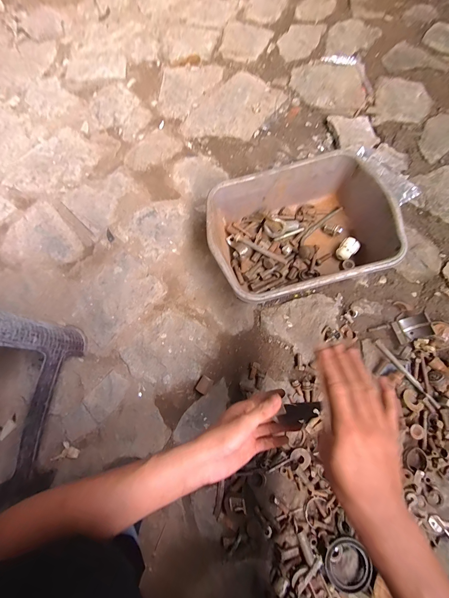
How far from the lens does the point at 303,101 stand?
75.8cm

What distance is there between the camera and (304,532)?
0.467 m

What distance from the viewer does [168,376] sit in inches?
21.94

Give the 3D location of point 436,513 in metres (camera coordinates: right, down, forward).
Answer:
(0.356, 0.361, 0.464)

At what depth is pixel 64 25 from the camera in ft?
3.036

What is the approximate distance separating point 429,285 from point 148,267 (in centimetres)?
61.3

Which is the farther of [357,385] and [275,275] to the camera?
[275,275]

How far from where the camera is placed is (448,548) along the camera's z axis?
0.447m

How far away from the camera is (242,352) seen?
1.881 ft

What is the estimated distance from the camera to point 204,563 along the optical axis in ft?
1.543

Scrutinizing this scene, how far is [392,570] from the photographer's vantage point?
0.744ft

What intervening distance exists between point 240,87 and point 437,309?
0.761 m

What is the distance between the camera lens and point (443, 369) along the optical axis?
0.516 meters

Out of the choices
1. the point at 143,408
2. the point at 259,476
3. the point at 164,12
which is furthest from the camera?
the point at 164,12

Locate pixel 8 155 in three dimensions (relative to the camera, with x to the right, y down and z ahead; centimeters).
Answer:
(-60.2, -39.9, 76.8)

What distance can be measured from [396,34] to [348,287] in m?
0.811

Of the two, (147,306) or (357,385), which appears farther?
(147,306)

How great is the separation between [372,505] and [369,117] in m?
0.847

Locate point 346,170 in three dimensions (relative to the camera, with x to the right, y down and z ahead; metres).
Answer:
(0.253, -0.268, 0.573)

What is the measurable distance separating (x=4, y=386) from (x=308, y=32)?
1.250 m

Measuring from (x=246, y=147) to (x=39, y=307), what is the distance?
64.8 cm

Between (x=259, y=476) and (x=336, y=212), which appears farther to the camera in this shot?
(x=336, y=212)

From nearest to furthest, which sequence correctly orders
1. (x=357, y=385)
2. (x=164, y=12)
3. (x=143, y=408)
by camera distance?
1. (x=357, y=385)
2. (x=143, y=408)
3. (x=164, y=12)
